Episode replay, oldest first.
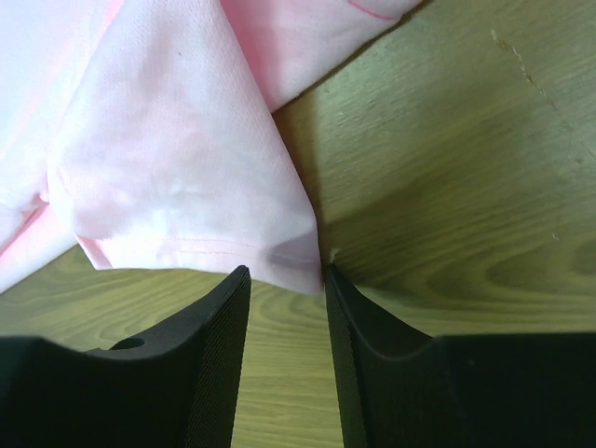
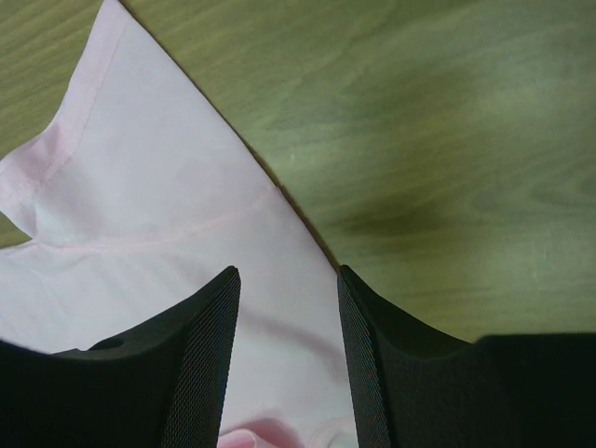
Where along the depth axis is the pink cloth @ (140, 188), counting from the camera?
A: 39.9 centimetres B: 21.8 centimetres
B
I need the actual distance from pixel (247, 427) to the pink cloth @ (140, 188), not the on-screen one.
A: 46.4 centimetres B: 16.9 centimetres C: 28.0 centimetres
B
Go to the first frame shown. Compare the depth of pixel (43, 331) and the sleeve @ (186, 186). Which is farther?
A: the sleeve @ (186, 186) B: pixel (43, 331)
B
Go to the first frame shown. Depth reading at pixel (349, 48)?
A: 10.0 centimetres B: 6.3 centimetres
A
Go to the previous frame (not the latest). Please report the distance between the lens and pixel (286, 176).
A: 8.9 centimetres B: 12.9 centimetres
B
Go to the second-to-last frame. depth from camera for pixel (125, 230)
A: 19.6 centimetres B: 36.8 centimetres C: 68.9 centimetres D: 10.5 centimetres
A
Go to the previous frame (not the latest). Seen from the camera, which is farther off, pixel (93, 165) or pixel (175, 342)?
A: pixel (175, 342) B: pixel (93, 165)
B
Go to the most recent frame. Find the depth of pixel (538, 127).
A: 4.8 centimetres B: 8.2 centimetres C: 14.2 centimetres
C
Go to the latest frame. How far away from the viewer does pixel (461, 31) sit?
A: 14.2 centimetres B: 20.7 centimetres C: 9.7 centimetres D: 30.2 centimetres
A
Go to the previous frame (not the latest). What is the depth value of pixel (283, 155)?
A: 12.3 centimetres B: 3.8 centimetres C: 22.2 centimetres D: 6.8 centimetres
A
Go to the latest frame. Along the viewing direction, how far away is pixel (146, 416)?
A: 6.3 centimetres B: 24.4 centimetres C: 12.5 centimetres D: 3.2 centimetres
A
